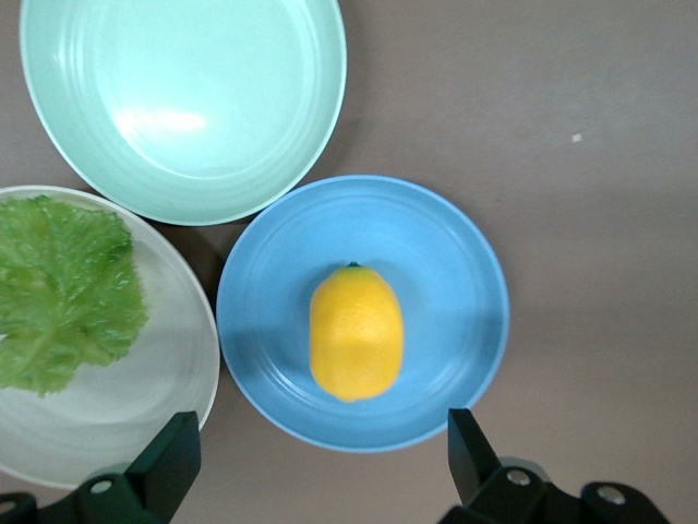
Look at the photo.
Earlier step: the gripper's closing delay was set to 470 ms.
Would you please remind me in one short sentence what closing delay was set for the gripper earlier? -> The gripper's closing delay was set to 470 ms.
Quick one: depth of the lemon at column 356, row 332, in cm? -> 25.5
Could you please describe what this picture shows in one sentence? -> Seen from above, three round plates sit on a grey-brown surface, one empty and pale green, one white with a leafy green item, and one blue with a yellow lemon, while black gripper fingers show at the bottom edge.
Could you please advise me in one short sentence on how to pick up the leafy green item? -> Please grip it lightly, as the thin leaf could tear or crush easily.
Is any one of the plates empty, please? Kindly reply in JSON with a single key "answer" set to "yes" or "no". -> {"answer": "yes"}
